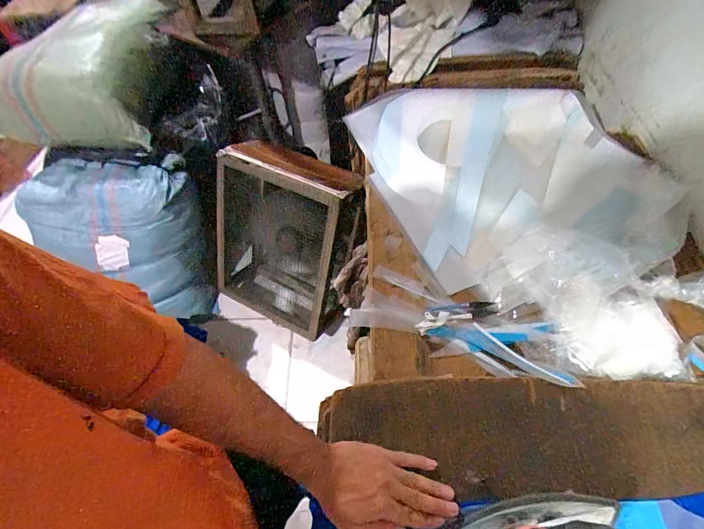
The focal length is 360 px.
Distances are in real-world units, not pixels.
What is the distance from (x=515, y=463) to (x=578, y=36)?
1079 millimetres

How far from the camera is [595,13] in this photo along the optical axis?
36.50 inches

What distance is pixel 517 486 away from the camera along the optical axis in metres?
0.457

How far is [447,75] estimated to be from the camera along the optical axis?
39.22 inches

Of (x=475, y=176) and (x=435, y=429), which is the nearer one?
(x=435, y=429)

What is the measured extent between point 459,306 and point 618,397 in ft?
0.810

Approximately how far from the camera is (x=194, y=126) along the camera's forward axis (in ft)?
4.381

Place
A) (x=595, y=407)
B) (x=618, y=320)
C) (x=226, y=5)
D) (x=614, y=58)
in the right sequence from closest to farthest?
1. (x=595, y=407)
2. (x=618, y=320)
3. (x=614, y=58)
4. (x=226, y=5)

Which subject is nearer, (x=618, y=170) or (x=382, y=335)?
(x=382, y=335)

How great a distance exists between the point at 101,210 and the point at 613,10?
155.0cm

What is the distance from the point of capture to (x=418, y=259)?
0.666 m

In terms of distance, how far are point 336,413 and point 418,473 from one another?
134 millimetres

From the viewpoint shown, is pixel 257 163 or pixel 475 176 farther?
pixel 257 163

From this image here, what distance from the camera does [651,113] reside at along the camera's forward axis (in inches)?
31.25

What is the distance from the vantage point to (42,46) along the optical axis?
105.8 centimetres

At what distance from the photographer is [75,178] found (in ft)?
3.722

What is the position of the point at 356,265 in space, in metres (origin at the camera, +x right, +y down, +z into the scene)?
(0.010, 0.001, 0.747)

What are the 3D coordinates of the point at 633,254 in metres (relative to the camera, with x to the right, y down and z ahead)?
(0.481, -0.017, 0.624)

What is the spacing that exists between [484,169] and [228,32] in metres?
1.030

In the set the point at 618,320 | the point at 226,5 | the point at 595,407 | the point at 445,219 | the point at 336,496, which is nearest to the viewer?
the point at 336,496

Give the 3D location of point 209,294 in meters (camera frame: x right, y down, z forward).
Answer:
(-0.568, 0.118, 1.422)

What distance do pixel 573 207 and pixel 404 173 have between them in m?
0.342

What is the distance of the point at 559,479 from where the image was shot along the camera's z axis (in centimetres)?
45.9
